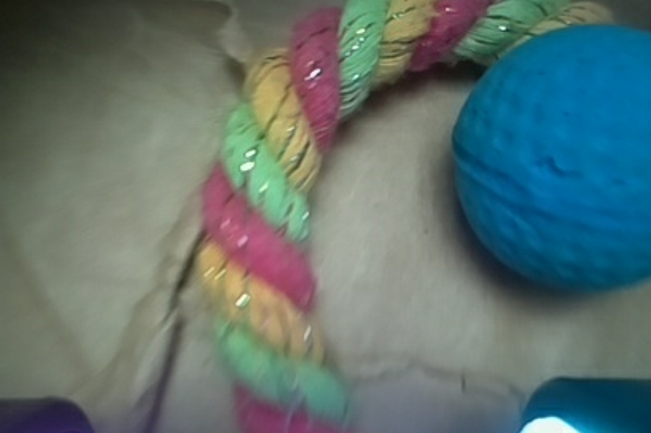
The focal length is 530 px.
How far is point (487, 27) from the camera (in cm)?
9.0
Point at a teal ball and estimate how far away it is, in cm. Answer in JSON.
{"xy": [592, 156], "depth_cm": 6.6}
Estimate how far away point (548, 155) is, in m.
0.068
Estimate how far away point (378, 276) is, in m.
0.094
